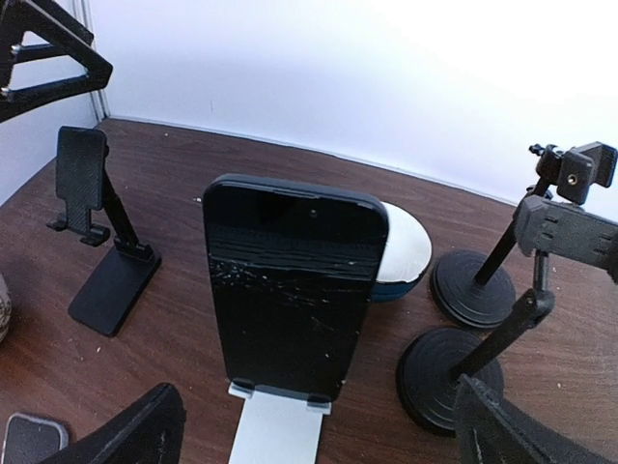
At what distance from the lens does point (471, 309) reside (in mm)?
319

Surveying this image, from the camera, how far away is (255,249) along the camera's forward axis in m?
0.129

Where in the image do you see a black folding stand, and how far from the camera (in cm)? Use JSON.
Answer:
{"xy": [107, 275], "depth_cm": 31.7}

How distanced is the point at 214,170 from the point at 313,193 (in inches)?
15.85

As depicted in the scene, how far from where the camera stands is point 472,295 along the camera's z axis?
1.083 feet

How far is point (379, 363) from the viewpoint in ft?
0.949

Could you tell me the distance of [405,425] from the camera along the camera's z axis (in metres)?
0.247

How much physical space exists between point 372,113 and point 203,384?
0.448 metres

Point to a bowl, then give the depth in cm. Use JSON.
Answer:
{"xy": [403, 253], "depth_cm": 32.6}

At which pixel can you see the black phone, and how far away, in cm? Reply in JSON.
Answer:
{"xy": [292, 290], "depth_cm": 13.7}

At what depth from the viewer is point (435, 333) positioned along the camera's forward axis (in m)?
0.299

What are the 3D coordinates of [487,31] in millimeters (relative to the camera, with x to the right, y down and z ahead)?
(245, -280, 360)

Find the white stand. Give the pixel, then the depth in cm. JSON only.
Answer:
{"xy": [275, 431], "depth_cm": 23.2}

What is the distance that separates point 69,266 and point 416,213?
0.470 m

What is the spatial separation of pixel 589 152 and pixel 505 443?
0.234 metres

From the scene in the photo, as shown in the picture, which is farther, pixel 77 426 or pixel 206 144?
pixel 206 144

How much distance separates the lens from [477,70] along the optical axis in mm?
402

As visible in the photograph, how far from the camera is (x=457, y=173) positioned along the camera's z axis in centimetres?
52.3

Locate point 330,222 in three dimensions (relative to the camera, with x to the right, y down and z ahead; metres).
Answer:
(0.006, -0.002, 0.118)

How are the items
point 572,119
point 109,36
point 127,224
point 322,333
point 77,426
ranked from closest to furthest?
point 322,333, point 77,426, point 127,224, point 572,119, point 109,36

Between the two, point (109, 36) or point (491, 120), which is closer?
point (491, 120)
